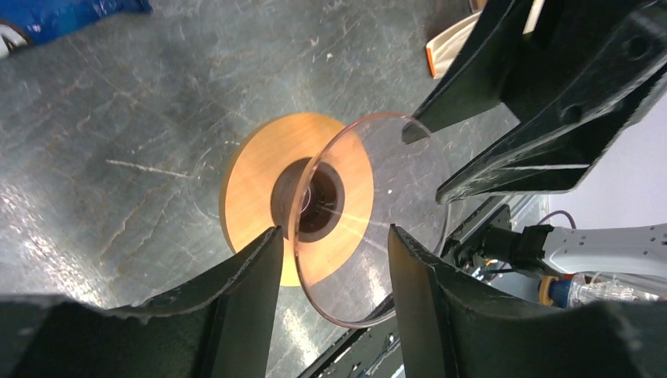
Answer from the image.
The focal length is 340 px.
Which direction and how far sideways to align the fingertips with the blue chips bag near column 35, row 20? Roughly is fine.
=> Left by 8 inches.
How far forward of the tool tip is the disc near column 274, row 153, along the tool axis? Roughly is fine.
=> Approximately 3 inches.
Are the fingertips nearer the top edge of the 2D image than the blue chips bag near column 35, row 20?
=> No.
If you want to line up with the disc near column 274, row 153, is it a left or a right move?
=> Left.
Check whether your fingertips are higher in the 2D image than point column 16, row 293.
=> Yes.
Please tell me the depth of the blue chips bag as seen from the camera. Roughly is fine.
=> Approximately 9 inches.
